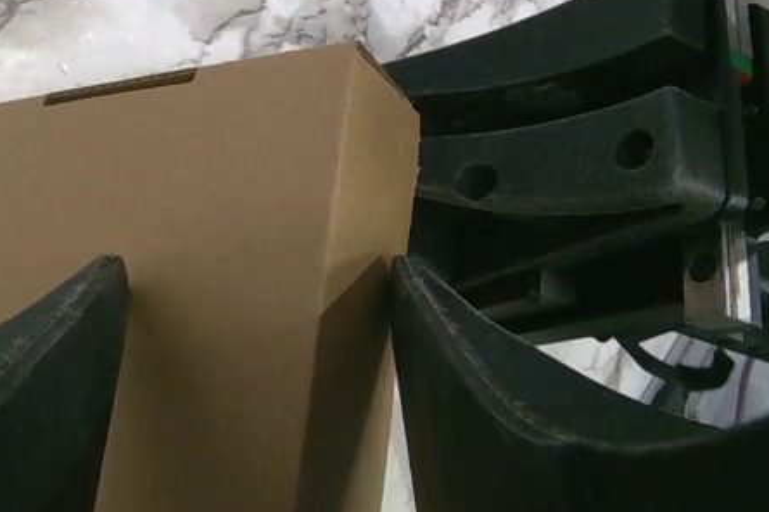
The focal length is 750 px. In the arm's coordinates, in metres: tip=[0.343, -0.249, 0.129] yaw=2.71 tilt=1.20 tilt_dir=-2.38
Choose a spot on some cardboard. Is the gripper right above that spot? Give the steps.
Cardboard: pixel (227, 173)
Going straight down, the gripper lands at: (255, 272)
Error right in the picture ≈ -0.005 m
Error up in the picture ≈ 0.020 m
Picture right, in the arm's axes = (cos(yaw), sin(yaw)) = (cos(2.71), sin(2.71)) = (-0.908, 0.418)
Picture up, in the arm's axes = (-sin(yaw), cos(yaw)) = (-0.418, -0.908)
Move = error right × picture right + error up × picture up = -0.005 × (-0.908, 0.418) + 0.020 × (-0.418, -0.908) = (-0.004, -0.020) m
Goal = tip + move = (0.343, -0.249) + (-0.004, -0.020) = (0.339, -0.269) m
Distance to move = √((-0.004)² + (-0.020)²) = 0.02040 m
Lined up (within 0.02 m)? 0.02040 ≥ 0.02, so no
